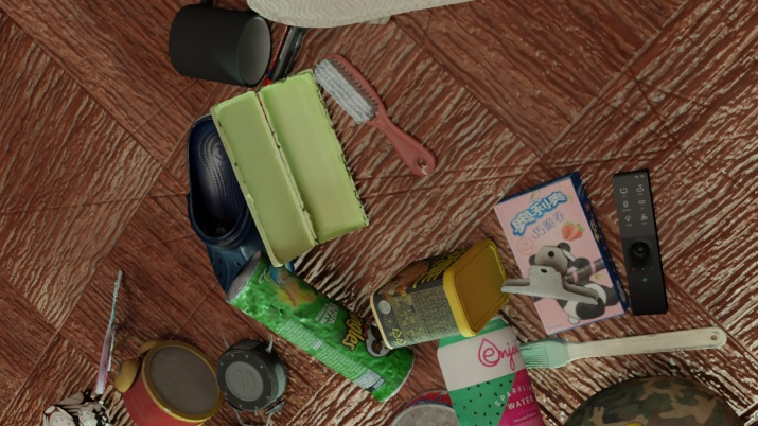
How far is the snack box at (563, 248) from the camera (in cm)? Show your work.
Edges: (529, 188), (582, 325)
Actual size across the line of sight ≈ 15.2 cm
Size in the image = √((582 - 529)² + (325 - 188)²) = 147 px
Focal length ≈ 970 px
Depth = focal length · actual size / size in the image = 970 · 15.2 / 147 = 100.3 cm
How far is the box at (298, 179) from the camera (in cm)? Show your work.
Edges: (259, 88), (323, 243)
Actual size across the line of sight ≈ 18.4 cm
Size in the image = √((323 - 259)² + (243 - 88)²) = 168 px
Depth = focal length · actual size / size in the image = 970 · 18.4 / 168 = 106.2 cm
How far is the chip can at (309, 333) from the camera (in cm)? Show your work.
Edges: (238, 272), (405, 381)
Actual size across the line of sight ≈ 22.7 cm
Size in the image = √((405 - 238)² + (381 - 272)²) = 199 px
Depth = focal length · actual size / size in the image = 970 · 22.7 / 199 = 110.6 cm
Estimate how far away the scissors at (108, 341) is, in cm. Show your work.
Edges: (122, 271), (99, 398)
Actual size across the line of sight ≈ 17.2 cm
Size in the image = √((122 - 99)² + (398 - 271)²) = 129 px
Depth = focal length · actual size / size in the image = 970 · 17.2 / 129 = 129.3 cm
